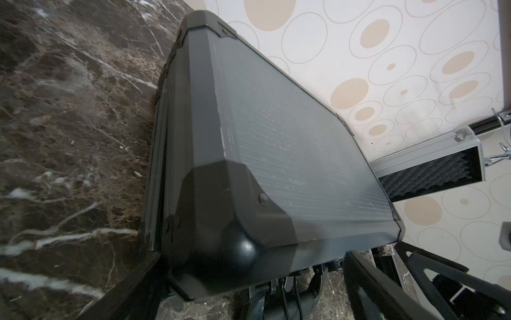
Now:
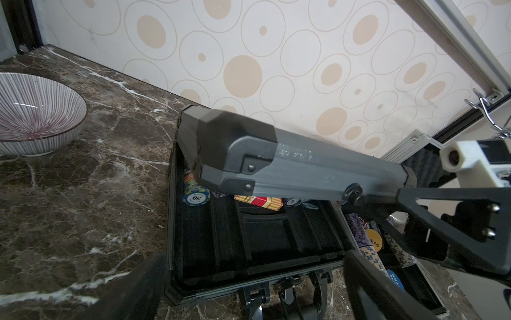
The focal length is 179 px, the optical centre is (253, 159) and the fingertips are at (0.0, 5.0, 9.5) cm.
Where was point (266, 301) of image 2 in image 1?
[271, 292]
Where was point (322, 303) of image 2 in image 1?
[319, 292]
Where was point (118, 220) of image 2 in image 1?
[69, 152]
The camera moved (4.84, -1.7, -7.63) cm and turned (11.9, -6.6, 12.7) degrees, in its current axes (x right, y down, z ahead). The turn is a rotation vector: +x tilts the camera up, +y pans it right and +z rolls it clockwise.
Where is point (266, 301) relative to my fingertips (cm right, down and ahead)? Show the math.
In image 1: (271, 292)
Lens distortion: small
Corrected for the turn = (271, 292) rotated by (-11.9, 6.6, -12.7) degrees = (339, 355)
Disparity in x = 339 - 266 = 73 px
Pixels from centre = 339 - 253 = 86 px
Depth = (focal length × move right - pixels from centre × move ahead) / disparity = (179 × 4.84 - 86 × (-7.63)) / 73 = (866.36 - (-656.18)) / 73 = 1522.54 / 73 = 20.9 cm
Right of the camera ≈ 1.5 cm
Down from the camera ≈ 15.5 cm
Offset = (right, down, depth) - fingertips = (1.5, 15.5, 20.9) - (0.0, 5.0, 9.5) = (1.5, 10.5, 11.4) cm
Between the fingers? no
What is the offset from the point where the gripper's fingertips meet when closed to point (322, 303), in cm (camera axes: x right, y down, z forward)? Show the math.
In image 1: (319, 292)
Lens distortion: small
Corrected for the turn = (319, 292) rotated by (-11.9, 6.6, -12.7) degrees = (402, 347)
Disparity in x = 402 - 322 = 80 px
Pixels from centre = 402 - 253 = 149 px
Depth = (focal length × move right - pixels from centre × move ahead) / disparity = (179 × 4.84 - 149 × (-7.63)) / 80 = (866.36 - (-1136.87)) / 80 = 2003.23 / 80 = 25.0 cm
Right of the camera ≈ 9.8 cm
Down from the camera ≈ 18.8 cm
Offset = (right, down, depth) - fingertips = (9.8, 18.8, 25.0) - (0.0, 5.0, 9.5) = (9.8, 13.8, 15.5) cm
Between the fingers? no
